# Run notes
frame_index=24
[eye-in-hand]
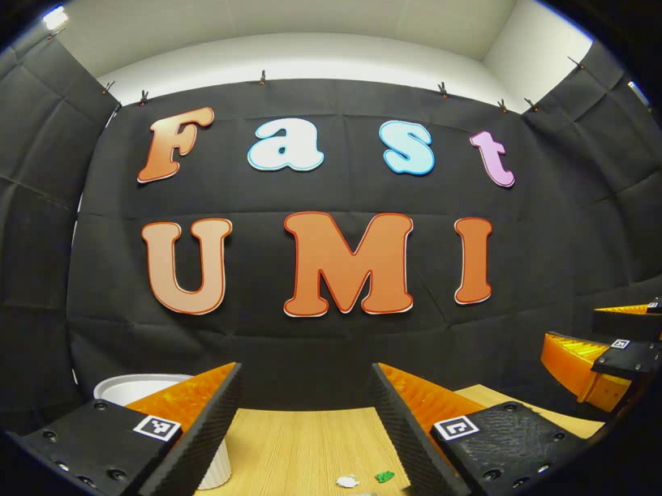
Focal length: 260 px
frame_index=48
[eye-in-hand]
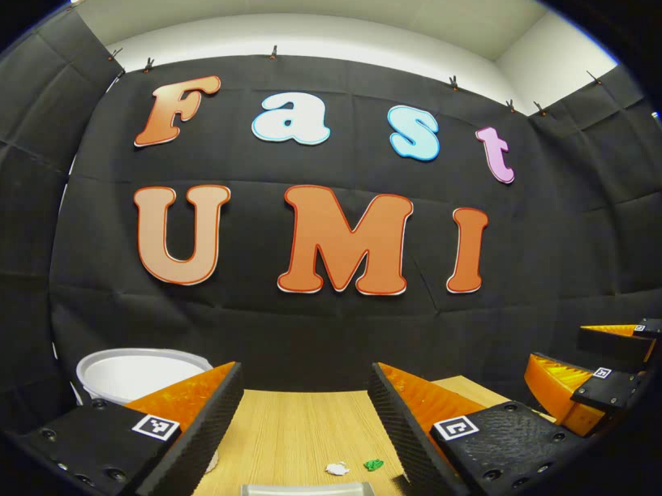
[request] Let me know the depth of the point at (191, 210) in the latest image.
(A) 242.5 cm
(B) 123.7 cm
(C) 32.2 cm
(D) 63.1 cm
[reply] (D) 63.1 cm
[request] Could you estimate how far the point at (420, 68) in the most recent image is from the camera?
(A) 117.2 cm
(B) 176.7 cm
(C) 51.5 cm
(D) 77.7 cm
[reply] (D) 77.7 cm
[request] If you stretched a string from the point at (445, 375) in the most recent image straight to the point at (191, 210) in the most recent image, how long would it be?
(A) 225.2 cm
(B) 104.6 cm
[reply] (B) 104.6 cm
